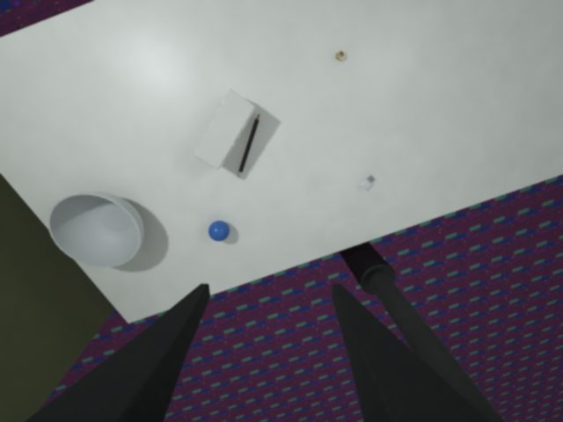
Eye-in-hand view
Query: To grab the plug, do I steer left or right?
Result: right
Query: Measured only along the gripper's pointing direction, how far away from the fingertips is the plug (m)?
Result: around 0.332 m
Query: how far ahead along the gripper direction is the nut
Report lengths in m.
Result: around 0.319 m
Query: The pencil is the target. How far do I shift sideways and vertically to align (m)?
Result: 0.055 m to the left / 0.077 m up
